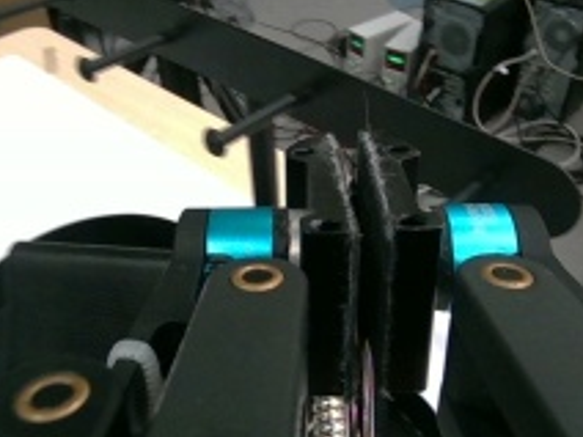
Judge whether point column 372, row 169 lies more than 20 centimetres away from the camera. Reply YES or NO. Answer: NO
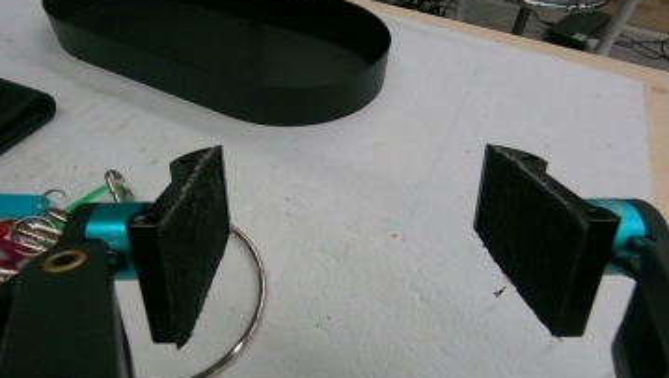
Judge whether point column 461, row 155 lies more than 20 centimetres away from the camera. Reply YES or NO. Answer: YES
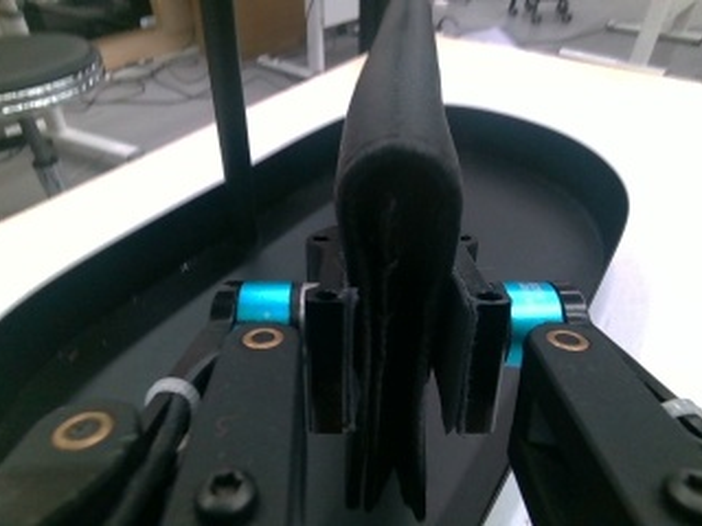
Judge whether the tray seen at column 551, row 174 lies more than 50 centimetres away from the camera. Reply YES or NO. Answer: NO
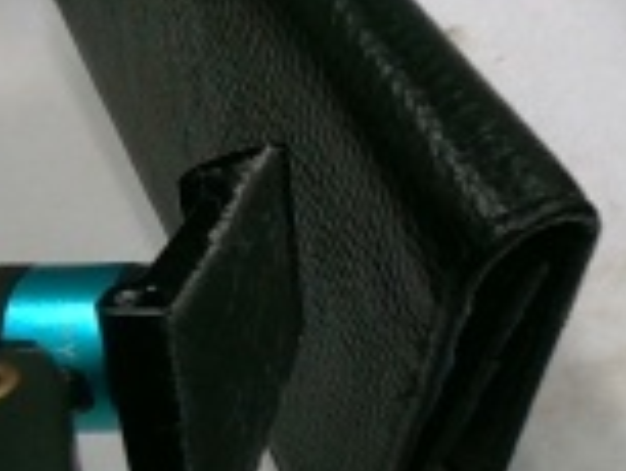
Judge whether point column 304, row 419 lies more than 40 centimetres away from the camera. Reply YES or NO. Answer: NO
